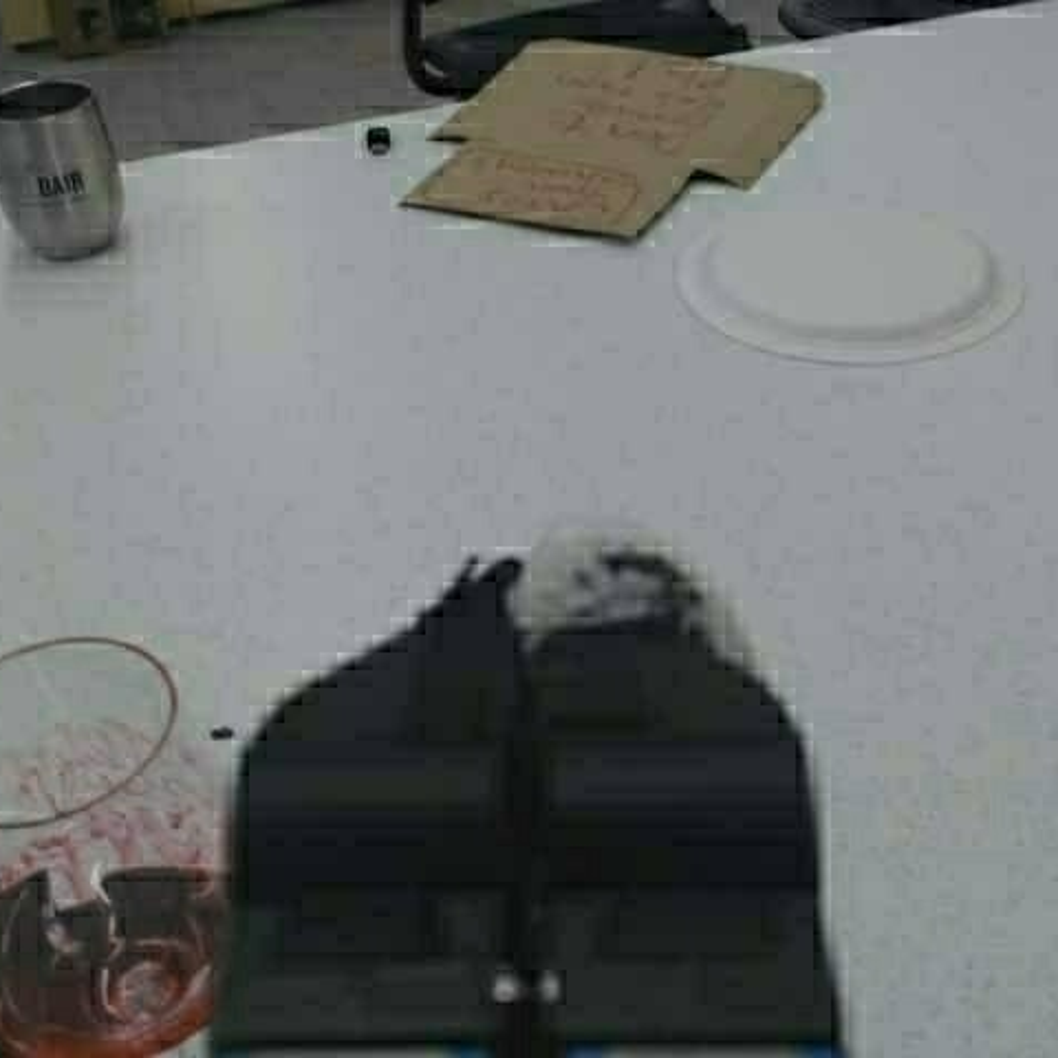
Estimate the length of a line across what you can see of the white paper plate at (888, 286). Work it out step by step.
Real span ≈ 21.1 cm
Endpoints: (679, 286), (1021, 286)
Span in the image = 1021 − 679 = 342 px
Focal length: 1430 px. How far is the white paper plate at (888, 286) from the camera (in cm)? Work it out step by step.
Distance from the camera = focal length × real span ÷ span in the image = 1430 × 21.1 ÷ 342 = 88.2 cm
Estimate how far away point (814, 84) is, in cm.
112.1
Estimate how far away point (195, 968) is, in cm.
33.8
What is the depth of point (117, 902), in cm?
31.9
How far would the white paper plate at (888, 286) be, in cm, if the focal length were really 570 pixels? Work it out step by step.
Distance from the camera = focal length × real span ÷ span in the image = 570 × 21.1 ÷ 342 = 35.2 cm
